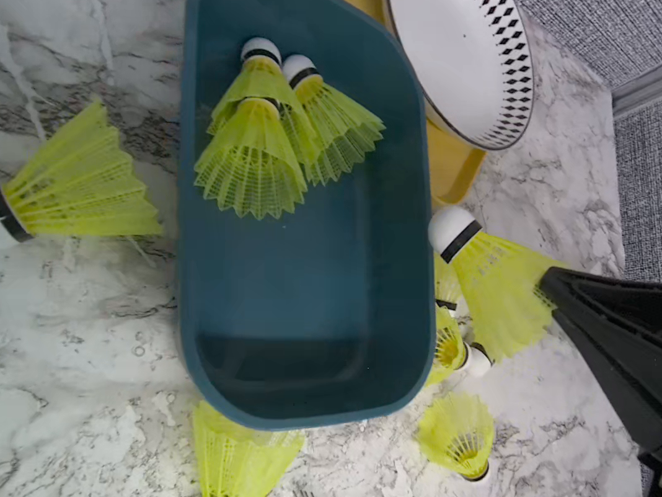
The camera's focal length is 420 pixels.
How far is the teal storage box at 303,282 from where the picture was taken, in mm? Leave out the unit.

295

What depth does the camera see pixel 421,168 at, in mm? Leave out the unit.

291

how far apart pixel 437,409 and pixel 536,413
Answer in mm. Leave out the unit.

169

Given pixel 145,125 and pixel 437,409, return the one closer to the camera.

pixel 145,125

